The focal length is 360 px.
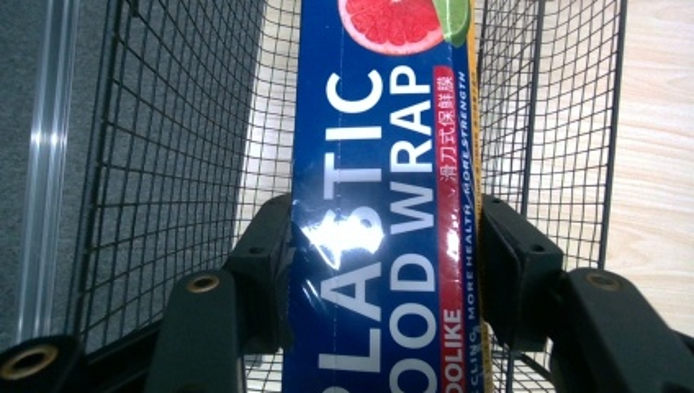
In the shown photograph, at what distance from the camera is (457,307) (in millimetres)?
80

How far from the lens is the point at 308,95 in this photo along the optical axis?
0.305ft

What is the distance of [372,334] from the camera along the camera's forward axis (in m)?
0.08

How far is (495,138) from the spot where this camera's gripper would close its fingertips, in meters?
0.28

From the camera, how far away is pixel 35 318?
935mm

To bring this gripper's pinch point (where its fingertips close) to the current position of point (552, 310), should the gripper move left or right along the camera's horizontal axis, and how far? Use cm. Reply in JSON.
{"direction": "right", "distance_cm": 3.2}

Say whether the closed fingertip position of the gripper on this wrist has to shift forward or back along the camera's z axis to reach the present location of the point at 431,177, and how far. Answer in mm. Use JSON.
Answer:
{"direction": "back", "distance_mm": 28}

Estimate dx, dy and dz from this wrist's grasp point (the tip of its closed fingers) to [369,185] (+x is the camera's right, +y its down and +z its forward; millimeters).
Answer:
(-4, -10, -26)

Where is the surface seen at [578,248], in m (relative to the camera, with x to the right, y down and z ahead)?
(0.228, 0.051, 0.348)

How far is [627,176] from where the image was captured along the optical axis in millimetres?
354

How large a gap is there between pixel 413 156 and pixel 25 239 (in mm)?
1226

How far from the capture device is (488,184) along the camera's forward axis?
0.35m

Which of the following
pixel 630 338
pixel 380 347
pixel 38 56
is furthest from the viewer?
pixel 38 56

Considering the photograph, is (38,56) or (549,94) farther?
(38,56)

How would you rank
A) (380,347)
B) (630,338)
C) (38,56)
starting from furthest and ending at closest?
(38,56) > (380,347) > (630,338)

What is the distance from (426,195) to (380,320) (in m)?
0.03

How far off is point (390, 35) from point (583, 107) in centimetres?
34.5

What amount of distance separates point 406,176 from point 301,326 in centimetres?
4.4

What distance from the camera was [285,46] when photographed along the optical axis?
34.0 cm

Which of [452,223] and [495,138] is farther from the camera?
[495,138]

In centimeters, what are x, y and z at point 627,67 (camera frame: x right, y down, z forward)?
(28.3, -13.0, 35.5)

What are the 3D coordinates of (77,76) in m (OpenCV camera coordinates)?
(-0.740, -0.331, 0.967)

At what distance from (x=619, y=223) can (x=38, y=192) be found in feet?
4.08

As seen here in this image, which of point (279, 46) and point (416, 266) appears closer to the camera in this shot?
point (416, 266)

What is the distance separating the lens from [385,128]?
0.293 feet

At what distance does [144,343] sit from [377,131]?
0.220 ft

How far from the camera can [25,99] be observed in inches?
37.41
